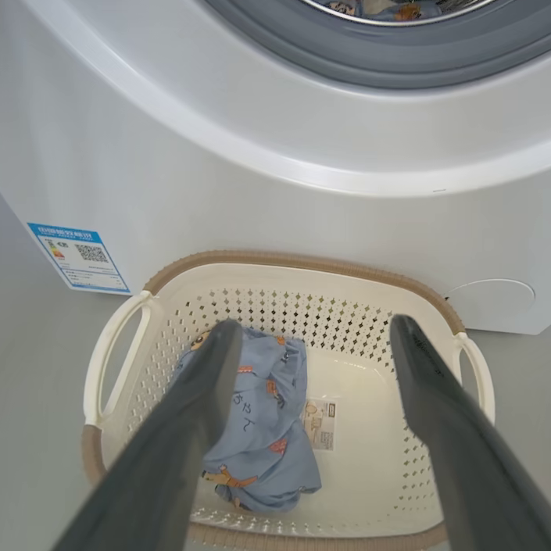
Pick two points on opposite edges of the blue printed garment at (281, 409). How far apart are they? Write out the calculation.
Real size ≈ 17.1 cm
Opposite edges: (250, 510), (302, 343)
Size in pixels = √((302 − 250)² + (510 − 343)²) = 175 px
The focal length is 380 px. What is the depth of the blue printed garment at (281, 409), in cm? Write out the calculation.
Distance = focal length × real size / size in pixels = 380 × 17.1 / 175 = 37.1 cm
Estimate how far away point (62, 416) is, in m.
0.38
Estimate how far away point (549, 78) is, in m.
0.25
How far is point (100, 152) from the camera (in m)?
0.28
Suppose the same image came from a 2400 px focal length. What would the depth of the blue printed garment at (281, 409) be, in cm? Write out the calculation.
Distance = focal length × real size / size in pixels = 2400 × 17.1 / 175 = 234.5 cm
